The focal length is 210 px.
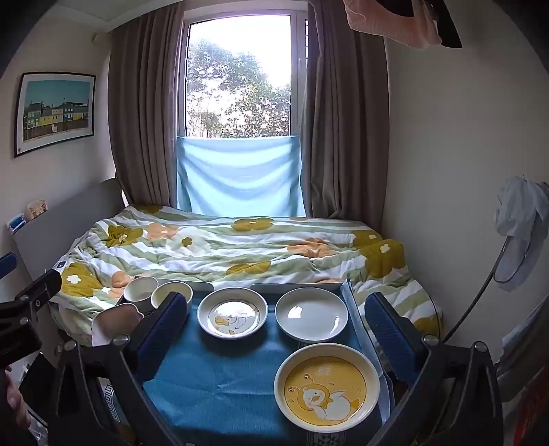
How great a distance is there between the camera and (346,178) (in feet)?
5.119

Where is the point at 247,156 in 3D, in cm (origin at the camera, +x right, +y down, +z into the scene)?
(-21.8, -63.4, 162.4)

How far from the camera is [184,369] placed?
0.360 metres

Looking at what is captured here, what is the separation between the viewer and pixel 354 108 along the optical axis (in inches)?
52.72

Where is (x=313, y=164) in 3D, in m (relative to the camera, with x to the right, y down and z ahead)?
(0.314, -0.564, 1.622)

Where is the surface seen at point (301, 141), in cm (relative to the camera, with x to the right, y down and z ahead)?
(21.2, -75.3, 158.3)

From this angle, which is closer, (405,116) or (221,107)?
(405,116)

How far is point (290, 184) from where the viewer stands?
68.90 inches

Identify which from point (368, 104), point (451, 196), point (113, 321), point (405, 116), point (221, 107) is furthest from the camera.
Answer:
point (221, 107)

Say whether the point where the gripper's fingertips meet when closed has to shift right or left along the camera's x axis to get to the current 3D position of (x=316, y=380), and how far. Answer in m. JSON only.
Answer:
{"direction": "right", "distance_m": 0.081}

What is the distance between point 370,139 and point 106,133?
92.78 inches

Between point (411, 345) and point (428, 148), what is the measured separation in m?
1.361

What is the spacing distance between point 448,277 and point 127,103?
2.643m

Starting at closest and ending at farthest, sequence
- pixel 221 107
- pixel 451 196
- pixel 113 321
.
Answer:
pixel 113 321, pixel 451 196, pixel 221 107

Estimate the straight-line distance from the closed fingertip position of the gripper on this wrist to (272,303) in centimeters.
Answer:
44.4

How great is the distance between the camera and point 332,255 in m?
1.032

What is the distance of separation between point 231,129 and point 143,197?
966 mm

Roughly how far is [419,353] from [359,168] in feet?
5.523

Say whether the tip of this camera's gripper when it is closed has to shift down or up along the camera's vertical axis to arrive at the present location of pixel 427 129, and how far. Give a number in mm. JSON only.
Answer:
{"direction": "up", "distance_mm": 688}

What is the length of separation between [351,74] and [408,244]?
1.346 m

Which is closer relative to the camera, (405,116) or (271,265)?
(271,265)

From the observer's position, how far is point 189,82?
145.4cm

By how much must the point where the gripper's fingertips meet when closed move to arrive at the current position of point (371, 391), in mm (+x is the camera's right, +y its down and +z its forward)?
(184, 264, 160)

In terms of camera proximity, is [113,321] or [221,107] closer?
[113,321]

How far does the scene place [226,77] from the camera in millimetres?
1476

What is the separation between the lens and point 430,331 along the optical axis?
0.592 meters

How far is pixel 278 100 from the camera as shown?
1584 mm
